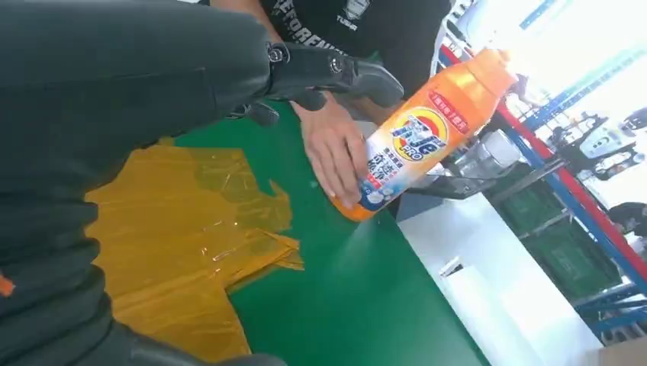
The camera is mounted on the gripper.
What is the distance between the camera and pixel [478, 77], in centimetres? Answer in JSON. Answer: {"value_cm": 33.9}
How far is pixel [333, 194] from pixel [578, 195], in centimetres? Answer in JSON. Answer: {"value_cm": 165.4}
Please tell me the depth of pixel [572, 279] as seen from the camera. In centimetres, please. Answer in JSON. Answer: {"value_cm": 166.9}
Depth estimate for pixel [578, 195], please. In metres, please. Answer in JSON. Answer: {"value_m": 1.570}
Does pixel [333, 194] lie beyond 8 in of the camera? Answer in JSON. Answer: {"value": true}
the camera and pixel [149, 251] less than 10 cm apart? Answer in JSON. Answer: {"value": false}
